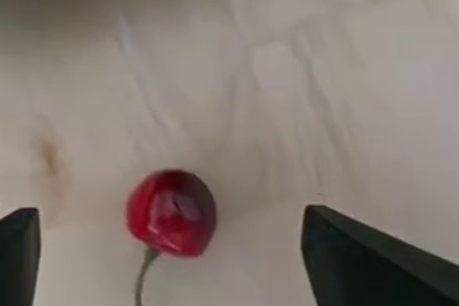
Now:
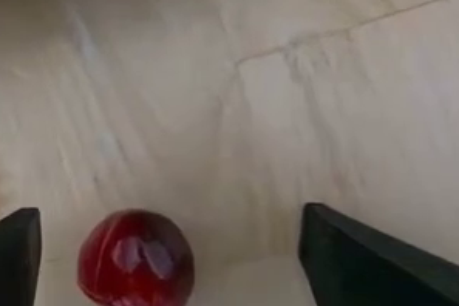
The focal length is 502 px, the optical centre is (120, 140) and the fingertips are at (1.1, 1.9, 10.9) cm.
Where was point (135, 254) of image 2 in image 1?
[170, 204]
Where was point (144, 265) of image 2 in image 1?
[178, 211]
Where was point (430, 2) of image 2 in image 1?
out of view
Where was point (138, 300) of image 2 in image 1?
[173, 238]
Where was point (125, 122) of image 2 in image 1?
[159, 100]
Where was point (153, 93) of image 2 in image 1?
[181, 75]
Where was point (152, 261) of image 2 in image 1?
[183, 209]
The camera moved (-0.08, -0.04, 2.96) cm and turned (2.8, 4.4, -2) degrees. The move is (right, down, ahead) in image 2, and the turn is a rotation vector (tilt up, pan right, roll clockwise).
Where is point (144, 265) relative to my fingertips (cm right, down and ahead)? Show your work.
In image 1: (178, 211)
Lens distortion: small
With the camera's turn undone = (178, 211) rotated by (-2.8, -4.4, 2) degrees = (137, 237)
Disparity in y = 237 - 265 = -28 px
Pixels from centre = 237 - 140 = 97 px
Depth = (focal length * move down - pixels from centre * move ahead) / disparity = (502 * (-0.04) - 97 * 2.96) / (-28) = (-20.08 - 287.12) / (-28) = -307.2 / (-28) = 11.0 cm
Right of the camera = (x - centre x) * depth / focal length = (144 - 120) * 11.0 / 502 = 0.5 cm
Down from the camera = (y - centre y) * depth / focal length = (265 - 140) * 11.0 / 502 = 2.7 cm
From the fingertips = (right, down, depth) - fingertips = (0.5, 2.7, 11.0) - (1.1, 1.9, 10.9) = (-0.6, 0.8, 0.1) cm
Between the fingers? yes
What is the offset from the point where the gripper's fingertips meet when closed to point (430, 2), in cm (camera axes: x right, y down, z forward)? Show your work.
In image 1: out of view, so can't triangulate
Depth by eye ≈ 10.6 cm
Right of the camera = (x - centre x) * depth / focal length = (430 - 120) * 10.6 / 502 = 6.5 cm
Down from the camera = (y - centre y) * depth / focal length = (2 - 140) * 10.6 / 502 = -2.9 cm
From the fingertips = (right, down, depth) - fingertips = (6.5, -2.9, 10.6) - (1.1, 1.9, 10.9) = (5.4, -4.8, -0.3) cm
Between the fingers? no
